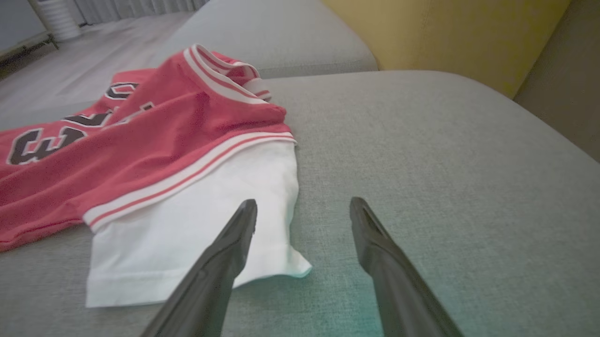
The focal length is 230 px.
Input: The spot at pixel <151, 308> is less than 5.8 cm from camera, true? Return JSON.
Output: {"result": false}
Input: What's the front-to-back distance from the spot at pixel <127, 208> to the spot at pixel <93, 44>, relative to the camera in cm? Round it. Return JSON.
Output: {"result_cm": 190}
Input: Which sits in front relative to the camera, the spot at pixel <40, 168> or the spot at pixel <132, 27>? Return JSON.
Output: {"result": "spot at pixel <40, 168>"}
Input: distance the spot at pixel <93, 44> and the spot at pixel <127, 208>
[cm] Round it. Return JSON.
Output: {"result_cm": 296}
